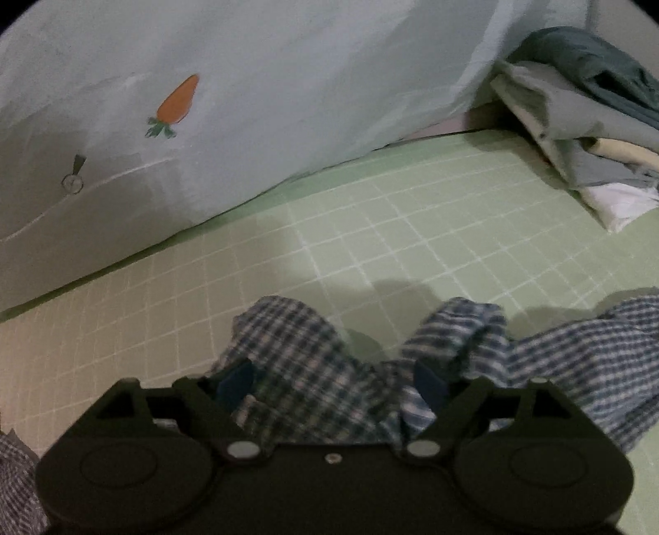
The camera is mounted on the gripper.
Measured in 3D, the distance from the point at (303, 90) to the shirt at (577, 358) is 35.9cm.
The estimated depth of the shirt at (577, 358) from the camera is 18.3cm.
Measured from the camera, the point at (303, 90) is 27.6cm away.
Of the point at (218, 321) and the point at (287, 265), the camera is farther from the point at (287, 265).
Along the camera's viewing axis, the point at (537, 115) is 33.9cm out.
